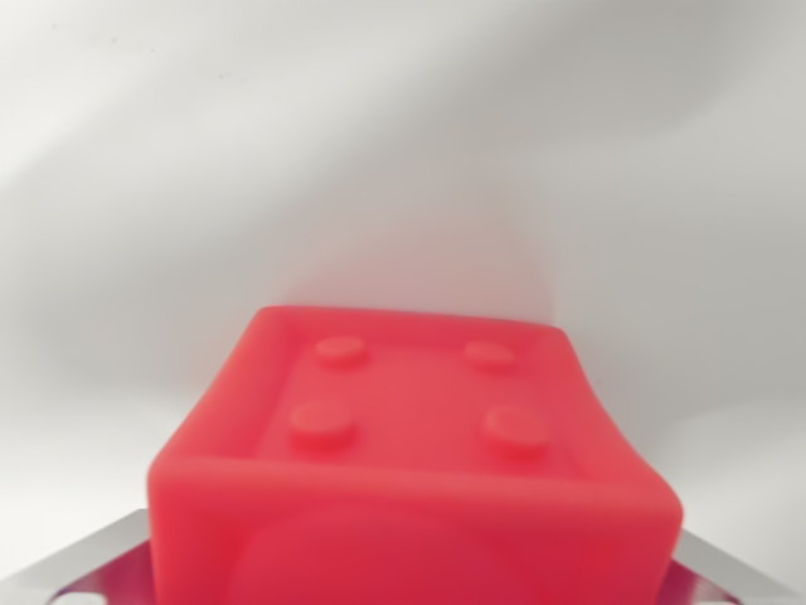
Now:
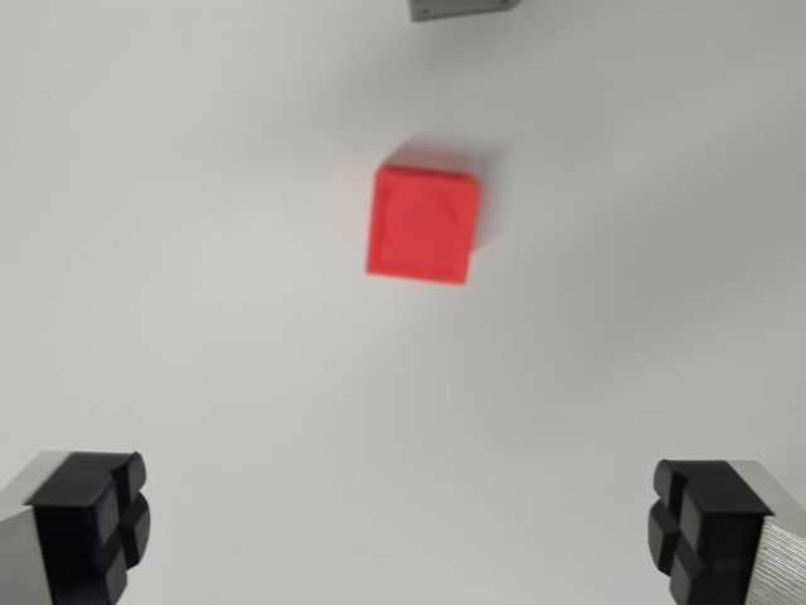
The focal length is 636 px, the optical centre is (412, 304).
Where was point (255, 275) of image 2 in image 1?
out of view
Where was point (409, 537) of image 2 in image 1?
out of view
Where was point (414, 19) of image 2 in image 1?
out of view
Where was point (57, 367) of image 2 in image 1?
out of view
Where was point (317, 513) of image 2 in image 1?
out of view
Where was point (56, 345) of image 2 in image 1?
out of view
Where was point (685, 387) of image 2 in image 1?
out of view
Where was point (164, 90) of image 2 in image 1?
out of view
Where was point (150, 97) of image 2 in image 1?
out of view
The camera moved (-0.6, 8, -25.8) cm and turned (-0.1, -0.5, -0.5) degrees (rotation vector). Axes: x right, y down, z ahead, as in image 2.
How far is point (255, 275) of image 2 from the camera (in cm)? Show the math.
Match in image 1: out of view, so can't triangulate
Estimated depth ≈ 39.2 cm
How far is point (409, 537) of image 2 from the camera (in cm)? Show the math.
Match in image 1: out of view, so can't triangulate
Estimated depth ≈ 45.0 cm
